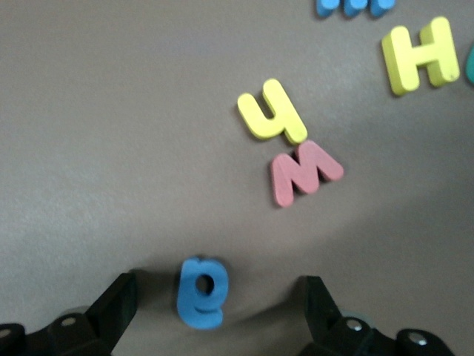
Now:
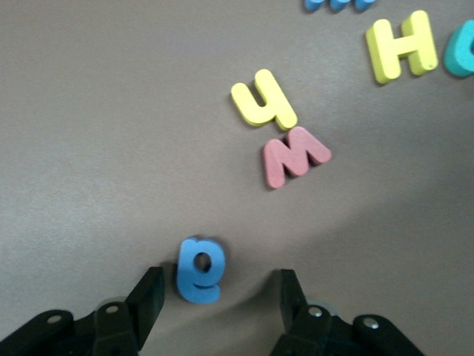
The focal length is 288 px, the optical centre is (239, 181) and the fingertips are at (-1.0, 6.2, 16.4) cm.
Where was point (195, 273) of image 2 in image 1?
[197, 297]
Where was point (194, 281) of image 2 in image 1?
[195, 305]
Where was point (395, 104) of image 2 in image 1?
[413, 117]
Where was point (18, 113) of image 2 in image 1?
[12, 123]
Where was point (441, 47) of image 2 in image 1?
[462, 57]
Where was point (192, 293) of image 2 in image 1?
[193, 317]
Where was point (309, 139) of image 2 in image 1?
[321, 155]
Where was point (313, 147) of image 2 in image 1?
[324, 163]
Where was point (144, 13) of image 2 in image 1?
[145, 18]
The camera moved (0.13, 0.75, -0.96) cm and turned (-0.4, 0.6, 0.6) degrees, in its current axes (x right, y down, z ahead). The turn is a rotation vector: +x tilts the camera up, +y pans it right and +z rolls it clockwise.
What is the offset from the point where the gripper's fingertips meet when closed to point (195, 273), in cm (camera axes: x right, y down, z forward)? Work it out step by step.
In image 1: (197, 297)
Lens distortion: small
Without the rotation = (197, 297) rotated by (0.4, -0.6, -0.6) degrees = (195, 295)
Shift in y = 295 - 273 = 22 px
Pixels from centre = 295 - 181 = 114 px
Depth = (focal length * move down - pixels from centre * move ahead) / shift = (288 * 0.75 - 114 * (-0.96)) / 22 = (216 - (-109.44)) / 22 = 325.44 / 22 = 14.8 cm
Right of the camera = (x - centre x) * depth / focal length = (195 - 239) * 14.8 / 288 = -2.3 cm
Down from the camera = (y - centre y) * depth / focal length = (273 - 181) * 14.8 / 288 = 4.7 cm
Offset = (right, down, depth) - fingertips = (-2.3, 4.7, 14.8) - (-1.0, 6.2, 16.4) = (-1.3, -1.5, -1.6) cm
Between the fingers? maybe
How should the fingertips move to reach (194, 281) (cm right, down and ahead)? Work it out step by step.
In image 1: (195, 305)
Lens distortion: small
Without the rotation = (195, 305) rotated by (0.4, -0.6, -0.6) degrees = (193, 303)
Shift in y = 303 - 281 = 22 px
Pixels from centre = 303 - 181 = 122 px
Depth = (focal length * move down - pixels from centre * move ahead) / shift = (288 * 0.75 - 122 * (-0.96)) / 22 = (216 - (-117.12)) / 22 = 333.12 / 22 = 15.1 cm
Right of the camera = (x - centre x) * depth / focal length = (194 - 239) * 15.1 / 288 = -2.4 cm
Down from the camera = (y - centre y) * depth / focal length = (281 - 181) * 15.1 / 288 = 5.2 cm
Offset = (right, down, depth) - fingertips = (-2.4, 5.2, 15.1) - (-1.0, 6.2, 16.4) = (-1.4, -1.0, -1.3) cm
Between the fingers? maybe
